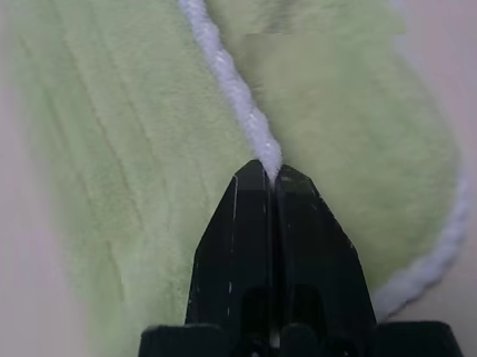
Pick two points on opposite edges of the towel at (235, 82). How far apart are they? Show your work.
Actual span ~ 14.9 cm
Edges: (30, 145), (400, 33)
Span in the image = sqrt((400 - 30)**2 + (145 - 33)**2) = 387 px
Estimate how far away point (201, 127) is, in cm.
14.5
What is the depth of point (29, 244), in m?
0.154
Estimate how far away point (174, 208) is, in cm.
13.8
